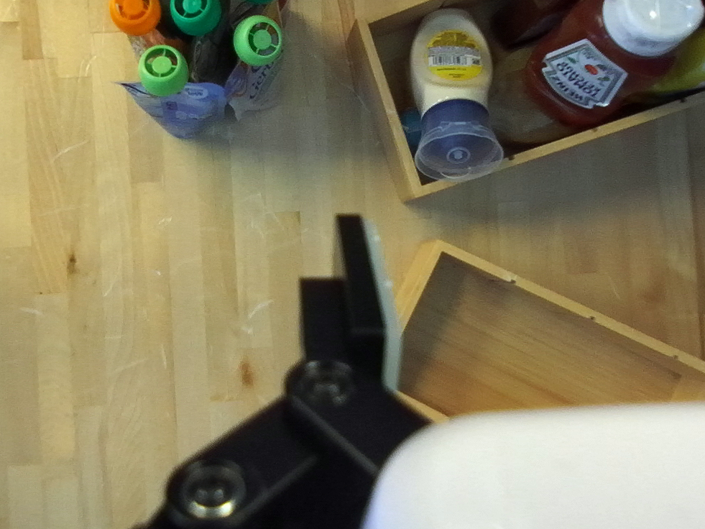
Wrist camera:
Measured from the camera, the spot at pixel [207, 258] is 62.7 cm away.
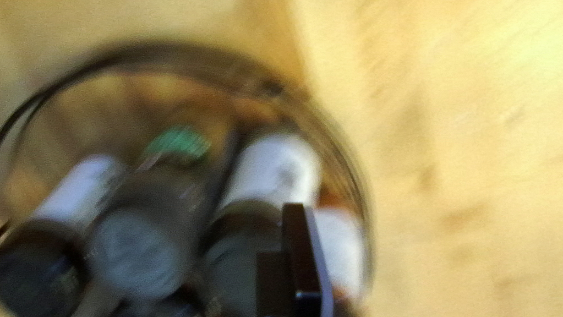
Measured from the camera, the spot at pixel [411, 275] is 38.1 cm away.
